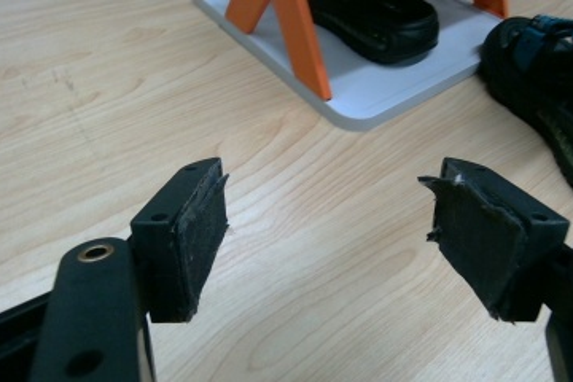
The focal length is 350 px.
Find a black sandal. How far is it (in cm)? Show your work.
Position in the image: (387, 27)
Edge pixels: (333, 32), (436, 32)
Span in the image = 436 - 333 = 103 px
Actual span ~ 8.8 cm
Distance = focal length * actual span / span in the image = 350 * 8.8 / 103 = 29.9 cm
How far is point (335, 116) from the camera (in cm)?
25.0
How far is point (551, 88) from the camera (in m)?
0.245
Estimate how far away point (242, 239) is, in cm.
19.1
